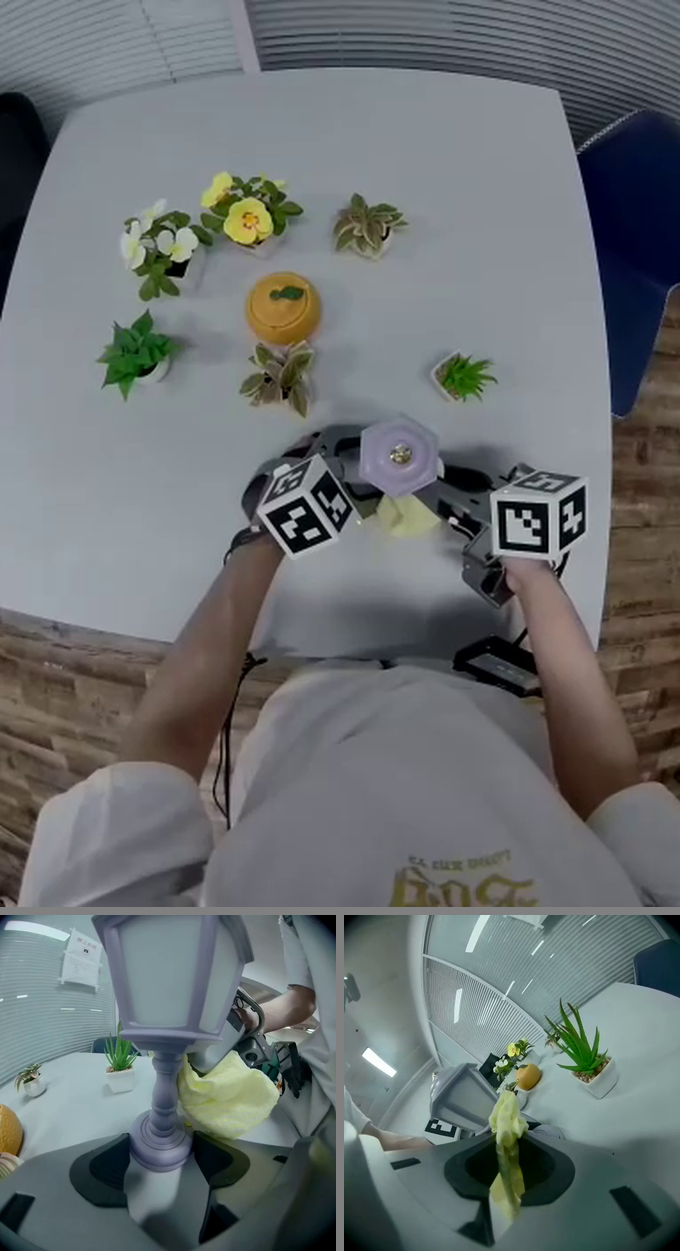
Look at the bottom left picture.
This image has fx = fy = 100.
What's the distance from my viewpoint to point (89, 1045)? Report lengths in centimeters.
64.7 cm

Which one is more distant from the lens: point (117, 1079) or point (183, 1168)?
point (117, 1079)

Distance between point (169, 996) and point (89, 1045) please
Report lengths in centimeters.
92.9 cm

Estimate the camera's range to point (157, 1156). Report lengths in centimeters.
6.9 cm

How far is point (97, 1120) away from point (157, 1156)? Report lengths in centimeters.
10.8 cm

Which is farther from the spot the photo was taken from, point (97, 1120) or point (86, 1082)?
point (86, 1082)

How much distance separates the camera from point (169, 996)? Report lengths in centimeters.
2.9 cm

